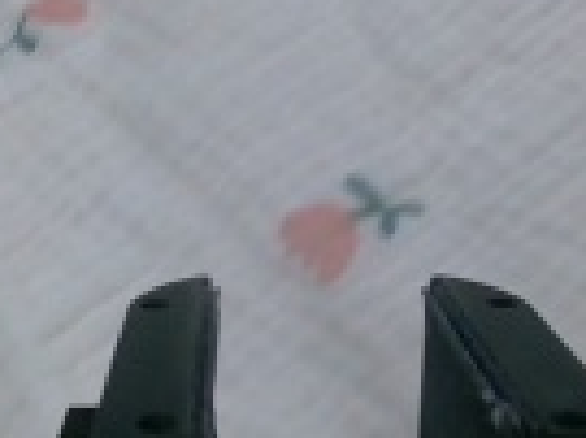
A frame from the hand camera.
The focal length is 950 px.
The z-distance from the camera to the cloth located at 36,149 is 197 millimeters.
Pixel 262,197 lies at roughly 183 millimeters from the camera.
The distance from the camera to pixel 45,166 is 194 millimeters.
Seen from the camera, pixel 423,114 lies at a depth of 191 millimeters.
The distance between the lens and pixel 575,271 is 166 millimeters.
